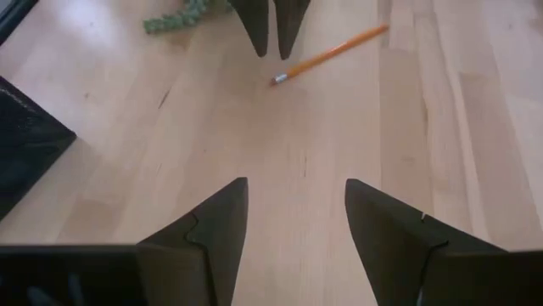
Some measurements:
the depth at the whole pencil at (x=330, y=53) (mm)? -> ~334 millimetres.
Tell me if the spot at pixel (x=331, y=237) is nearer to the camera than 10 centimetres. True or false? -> False.
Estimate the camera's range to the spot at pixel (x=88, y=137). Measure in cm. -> ~28.4 centimetres.
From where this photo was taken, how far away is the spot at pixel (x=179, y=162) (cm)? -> ~27.1 centimetres.
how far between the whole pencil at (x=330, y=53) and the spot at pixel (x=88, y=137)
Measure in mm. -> ~286 millimetres.
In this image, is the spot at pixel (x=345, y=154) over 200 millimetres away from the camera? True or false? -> True.
